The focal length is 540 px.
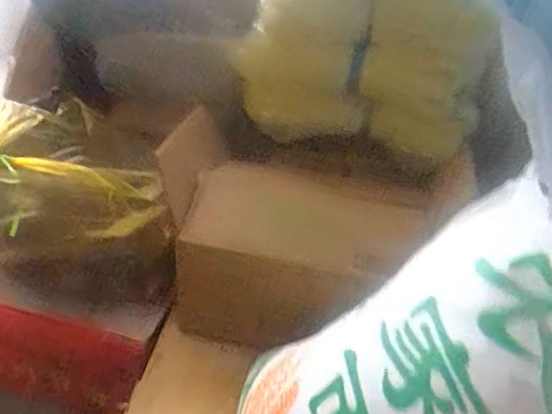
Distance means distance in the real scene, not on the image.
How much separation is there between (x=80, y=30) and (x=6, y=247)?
48.3cm

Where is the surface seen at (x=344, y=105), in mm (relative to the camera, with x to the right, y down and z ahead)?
(126, -188, 1005)

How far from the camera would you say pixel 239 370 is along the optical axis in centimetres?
83.6

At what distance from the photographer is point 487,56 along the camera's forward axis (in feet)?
2.994

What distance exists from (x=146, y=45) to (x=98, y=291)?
512mm

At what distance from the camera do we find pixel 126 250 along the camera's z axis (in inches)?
35.55

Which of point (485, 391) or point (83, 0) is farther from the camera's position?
point (83, 0)

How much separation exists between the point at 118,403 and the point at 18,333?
269mm

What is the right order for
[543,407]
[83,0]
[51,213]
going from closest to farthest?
1. [543,407]
2. [51,213]
3. [83,0]

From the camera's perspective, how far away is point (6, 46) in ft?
5.084

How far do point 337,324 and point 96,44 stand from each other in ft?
2.670

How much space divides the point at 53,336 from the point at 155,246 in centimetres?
23.2

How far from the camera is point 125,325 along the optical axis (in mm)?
883

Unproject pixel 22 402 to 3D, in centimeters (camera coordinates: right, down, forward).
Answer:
(-49.2, 37.9, 105.8)

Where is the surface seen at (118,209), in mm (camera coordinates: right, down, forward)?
(-245, 3, 836)

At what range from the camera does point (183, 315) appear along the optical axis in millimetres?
892

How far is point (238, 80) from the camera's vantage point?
3.393 ft

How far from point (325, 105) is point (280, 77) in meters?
0.101

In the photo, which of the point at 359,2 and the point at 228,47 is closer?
the point at 359,2

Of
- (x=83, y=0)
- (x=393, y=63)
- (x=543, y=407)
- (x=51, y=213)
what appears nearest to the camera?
(x=543, y=407)

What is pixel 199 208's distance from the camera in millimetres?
833

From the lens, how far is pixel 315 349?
0.560 m

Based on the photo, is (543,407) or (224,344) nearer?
(543,407)
